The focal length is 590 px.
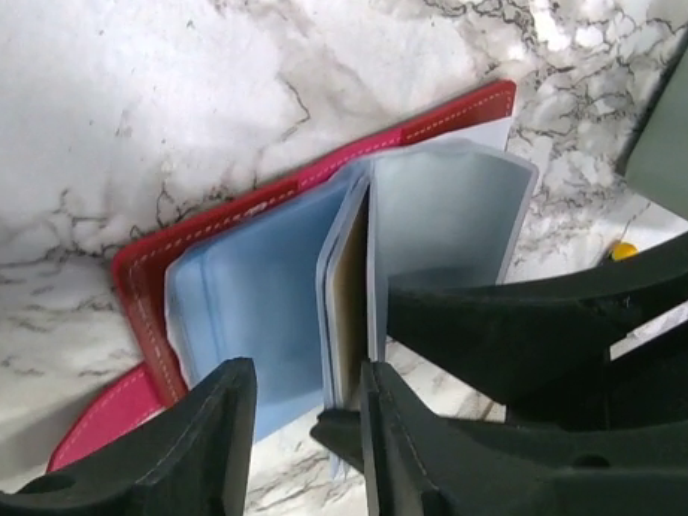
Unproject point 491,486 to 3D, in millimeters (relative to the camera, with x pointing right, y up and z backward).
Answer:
(18, -28, -70)

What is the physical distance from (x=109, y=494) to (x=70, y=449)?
0.401 feet

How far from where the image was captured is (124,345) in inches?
6.54

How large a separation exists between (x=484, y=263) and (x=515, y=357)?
0.038 metres

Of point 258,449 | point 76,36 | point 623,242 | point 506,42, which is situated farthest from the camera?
point 623,242

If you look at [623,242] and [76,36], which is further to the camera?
[623,242]

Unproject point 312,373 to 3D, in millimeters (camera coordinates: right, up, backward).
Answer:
(-12, -43, -216)

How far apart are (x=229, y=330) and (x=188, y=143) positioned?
0.197ft

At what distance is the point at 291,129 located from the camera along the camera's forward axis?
170mm

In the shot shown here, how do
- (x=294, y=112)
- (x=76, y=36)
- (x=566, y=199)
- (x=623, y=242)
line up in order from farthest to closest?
(x=623, y=242) → (x=566, y=199) → (x=294, y=112) → (x=76, y=36)

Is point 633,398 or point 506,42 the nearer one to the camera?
point 633,398

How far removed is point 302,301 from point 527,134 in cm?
12.9

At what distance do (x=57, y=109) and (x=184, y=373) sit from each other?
0.291 feet

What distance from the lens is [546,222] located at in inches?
12.21

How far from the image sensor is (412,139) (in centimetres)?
20.2

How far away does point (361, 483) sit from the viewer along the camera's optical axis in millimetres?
320

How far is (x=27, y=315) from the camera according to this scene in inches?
5.59

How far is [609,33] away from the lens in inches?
10.23

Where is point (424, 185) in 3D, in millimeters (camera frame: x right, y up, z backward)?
(28, 25, -210)

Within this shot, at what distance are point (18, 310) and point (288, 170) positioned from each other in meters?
0.082

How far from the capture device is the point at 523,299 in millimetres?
203

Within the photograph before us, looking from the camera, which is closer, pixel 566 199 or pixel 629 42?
pixel 629 42

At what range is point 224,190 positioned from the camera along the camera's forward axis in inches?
6.46
